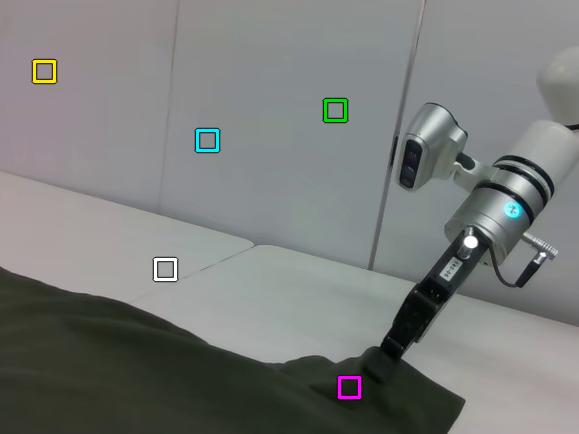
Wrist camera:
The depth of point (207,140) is 0.926 m.
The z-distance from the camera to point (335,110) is 0.840 m.
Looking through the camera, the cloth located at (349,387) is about 0.470 m away.
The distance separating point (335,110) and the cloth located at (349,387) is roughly 0.471 m.
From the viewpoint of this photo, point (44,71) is 1.012 m away.
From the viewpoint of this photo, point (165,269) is 0.732 m away.
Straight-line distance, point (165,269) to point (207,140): 0.271 m.
